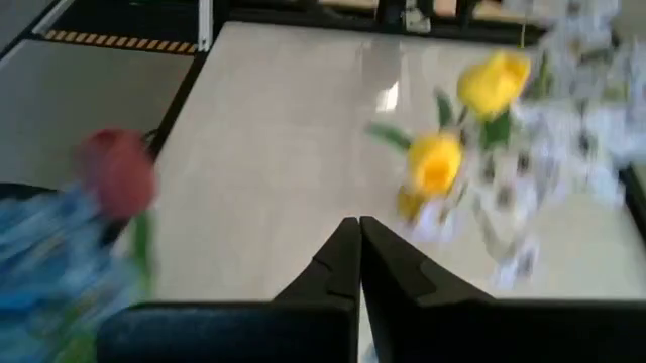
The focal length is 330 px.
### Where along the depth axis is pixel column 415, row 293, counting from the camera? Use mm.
Maybe 61 millimetres.

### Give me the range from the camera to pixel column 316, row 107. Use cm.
That's 57.9 centimetres.

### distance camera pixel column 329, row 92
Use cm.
Estimated at 59.8 centimetres.

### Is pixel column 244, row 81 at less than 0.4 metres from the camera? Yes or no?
No

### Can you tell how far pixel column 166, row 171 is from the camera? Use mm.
Estimated at 506 millimetres.

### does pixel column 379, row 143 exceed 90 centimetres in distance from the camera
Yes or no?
No

